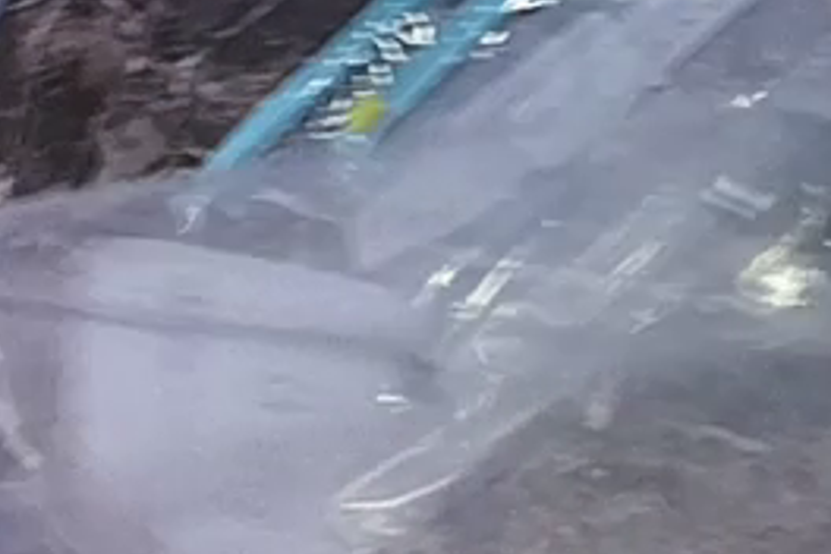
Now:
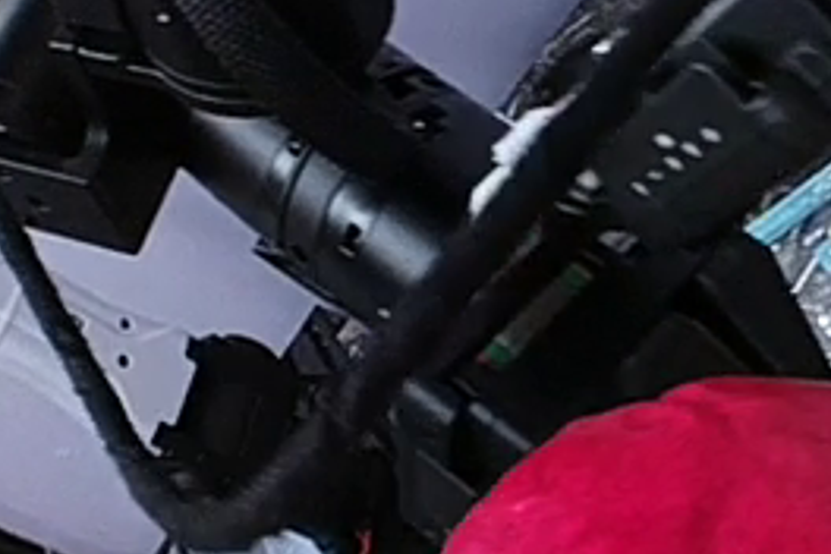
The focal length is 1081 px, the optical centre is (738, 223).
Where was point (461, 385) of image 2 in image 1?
moved
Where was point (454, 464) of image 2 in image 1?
moved
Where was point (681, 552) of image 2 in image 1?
moved
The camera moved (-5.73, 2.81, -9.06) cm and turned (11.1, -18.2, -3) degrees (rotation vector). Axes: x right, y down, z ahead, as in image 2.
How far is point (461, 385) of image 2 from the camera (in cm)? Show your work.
Same point in image 1: it moved, so can't triangulate
Depth ≈ 18.5 cm
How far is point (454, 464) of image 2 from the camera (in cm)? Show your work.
Same point in image 1: it moved, so can't triangulate
Depth ≈ 19.0 cm
